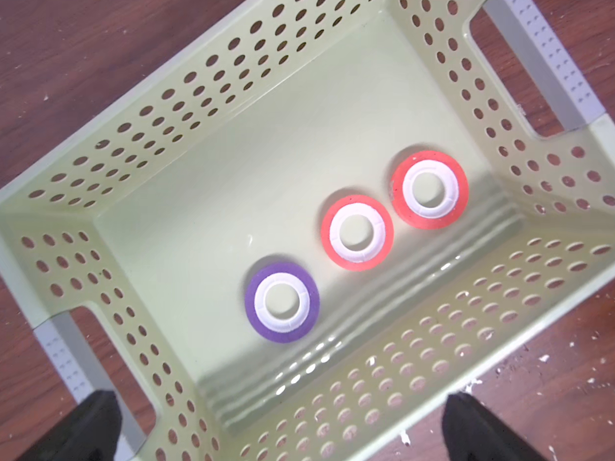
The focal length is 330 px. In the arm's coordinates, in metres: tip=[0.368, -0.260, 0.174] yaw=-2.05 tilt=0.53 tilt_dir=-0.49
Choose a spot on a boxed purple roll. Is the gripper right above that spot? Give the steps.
Boxed purple roll: pixel (281, 302)
Going straight down, the gripper lands at: (282, 296)
Gap right in the image ≈ -0.001 m
Gap up in the image ≈ -0.005 m
Image right, in the arm's axes = (cos(yaw), sin(yaw)) = (cos(-2.05), sin(-2.05)) = (-0.461, -0.887)
Image up, in the arm's axes = (-sin(yaw), cos(yaw)) = (0.887, -0.461)
Move = gap right × image right + gap up × image up = -0.001 × (-0.461, -0.887) + (-0.005) × (0.887, -0.461) = (-0.004, 0.003) m
Goal = tip + move = (0.368, -0.260) + (-0.004, 0.003) = (0.364, -0.257) m
Distance to move = √((-0.004)² + 0.003²) = 0.005 m
Lined up (within 0.02 m)? 0.005 < 0.02, so yes
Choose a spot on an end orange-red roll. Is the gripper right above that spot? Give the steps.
End orange-red roll: pixel (429, 190)
Going straight down, the gripper lands at: (282, 296)
Gap right in the image ≈ 0.111 m
Gap up in the image ≈ 0.073 m
Image right, in the arm's axes = (cos(yaw), sin(yaw)) = (cos(-2.05), sin(-2.05)) = (-0.461, -0.887)
Image up, in the arm's axes = (-sin(yaw), cos(yaw)) = (0.887, -0.461)
Move = gap right × image right + gap up × image up = 0.111 × (-0.461, -0.887) + 0.073 × (0.887, -0.461) = (0.014, -0.132) m
Goal = tip + move = (0.368, -0.260) + (0.014, -0.132) = (0.382, -0.392) m
Distance to move = √(0.014² + (-0.132)²) = 0.133 m
Lined up (within 0.02 m)? 0.133 ≥ 0.02, so no
